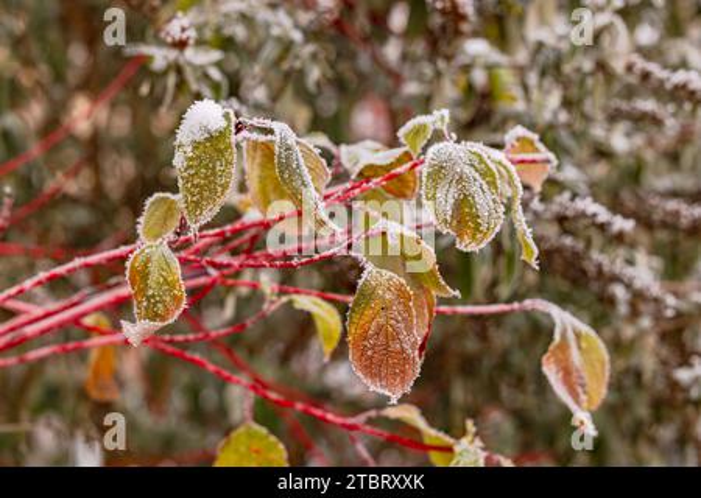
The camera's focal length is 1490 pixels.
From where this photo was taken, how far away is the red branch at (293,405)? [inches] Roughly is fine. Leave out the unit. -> 24
